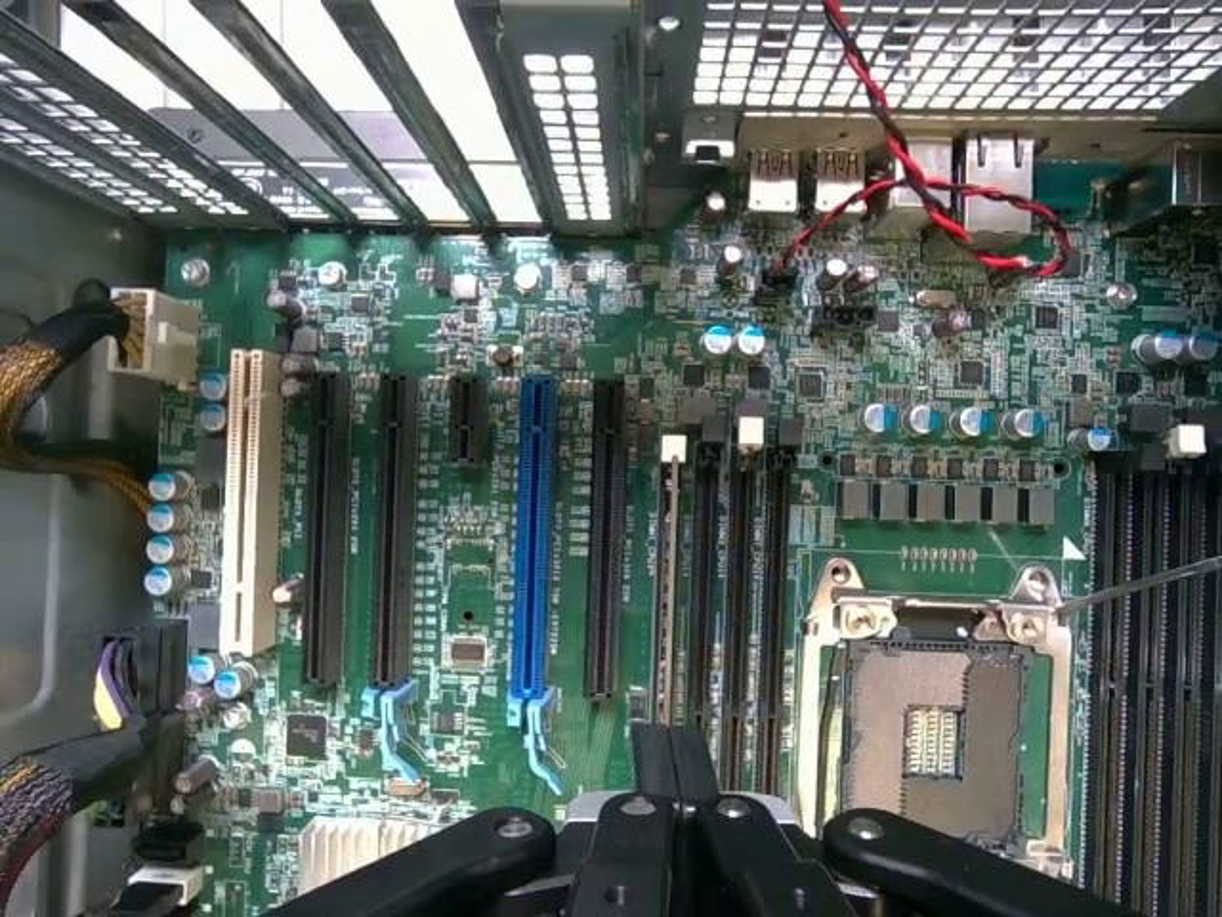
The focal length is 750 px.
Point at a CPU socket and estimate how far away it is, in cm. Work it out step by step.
Pixel: (936, 715)
Edges: (799, 710), (1070, 721)
Apparent span = sqrt((1070 - 799)**2 + (721 - 710)**2) = 271 px
Actual span ~ 7.8 cm
Depth = focal length * actual span / apparent span = 750 * 7.8 / 271 = 21.6 cm
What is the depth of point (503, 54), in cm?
12.5
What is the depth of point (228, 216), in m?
0.214
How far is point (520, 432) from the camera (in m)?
0.213
